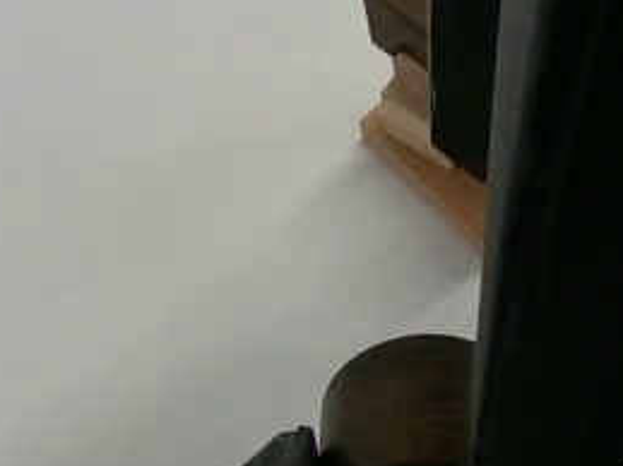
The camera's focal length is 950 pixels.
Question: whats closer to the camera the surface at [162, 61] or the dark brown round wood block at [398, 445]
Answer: dark brown round wood block at [398, 445]

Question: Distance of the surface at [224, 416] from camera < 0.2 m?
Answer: No.

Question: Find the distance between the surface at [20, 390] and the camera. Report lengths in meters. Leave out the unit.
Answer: 0.356

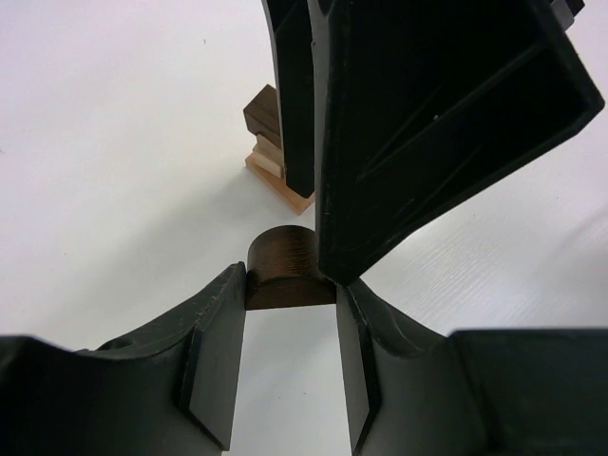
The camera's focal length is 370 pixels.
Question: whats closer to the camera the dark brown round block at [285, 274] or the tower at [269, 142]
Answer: dark brown round block

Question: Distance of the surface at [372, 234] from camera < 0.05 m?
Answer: No.

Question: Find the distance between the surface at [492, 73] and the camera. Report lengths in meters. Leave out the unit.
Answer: 0.077

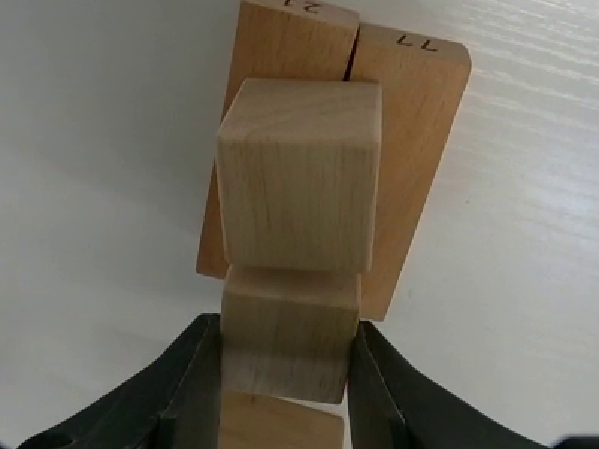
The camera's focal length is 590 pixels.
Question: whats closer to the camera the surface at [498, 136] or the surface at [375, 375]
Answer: surface at [375, 375]

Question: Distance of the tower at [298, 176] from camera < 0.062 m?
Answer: No.

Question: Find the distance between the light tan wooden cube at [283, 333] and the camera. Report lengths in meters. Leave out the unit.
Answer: 0.127

